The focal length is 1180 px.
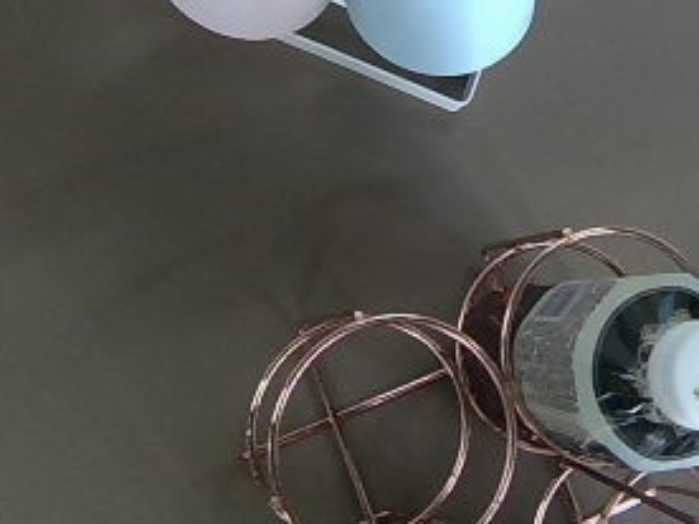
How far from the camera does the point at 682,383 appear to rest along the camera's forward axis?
12.68 inches

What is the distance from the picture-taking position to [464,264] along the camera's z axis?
534 mm

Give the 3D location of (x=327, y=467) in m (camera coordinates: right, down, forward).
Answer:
(-0.008, 0.087, 0.516)

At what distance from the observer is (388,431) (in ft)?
1.71

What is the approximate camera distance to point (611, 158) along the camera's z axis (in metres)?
0.55

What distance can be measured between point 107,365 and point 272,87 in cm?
13.7

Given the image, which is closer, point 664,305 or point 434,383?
point 664,305

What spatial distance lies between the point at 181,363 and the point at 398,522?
116mm

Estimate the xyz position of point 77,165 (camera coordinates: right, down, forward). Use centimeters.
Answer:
(-11.3, -4.1, 50.3)

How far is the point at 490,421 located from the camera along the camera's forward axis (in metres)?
0.52

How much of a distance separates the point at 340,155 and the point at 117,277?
10.8 centimetres

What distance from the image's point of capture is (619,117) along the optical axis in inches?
21.80

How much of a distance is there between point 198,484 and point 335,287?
0.324 feet

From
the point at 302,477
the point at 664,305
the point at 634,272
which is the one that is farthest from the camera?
the point at 634,272

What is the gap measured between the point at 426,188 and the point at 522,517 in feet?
0.50

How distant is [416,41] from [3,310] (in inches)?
7.91

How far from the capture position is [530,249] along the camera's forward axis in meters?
0.54

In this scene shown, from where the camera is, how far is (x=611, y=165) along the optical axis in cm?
55.1

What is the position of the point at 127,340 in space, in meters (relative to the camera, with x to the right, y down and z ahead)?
(-0.090, 0.032, 0.503)

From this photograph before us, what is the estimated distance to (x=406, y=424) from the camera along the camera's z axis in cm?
52.4

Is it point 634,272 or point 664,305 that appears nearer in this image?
point 664,305

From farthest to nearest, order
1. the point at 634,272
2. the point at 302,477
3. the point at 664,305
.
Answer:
the point at 634,272, the point at 302,477, the point at 664,305
